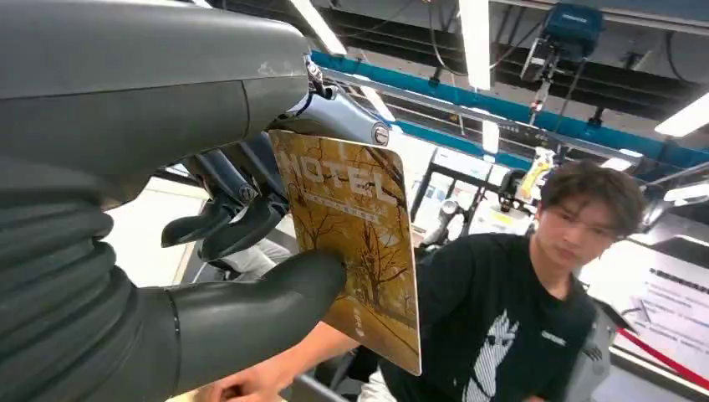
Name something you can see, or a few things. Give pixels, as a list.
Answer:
- card (356, 242)

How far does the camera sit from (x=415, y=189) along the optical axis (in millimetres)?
5551

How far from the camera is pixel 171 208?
54.5cm
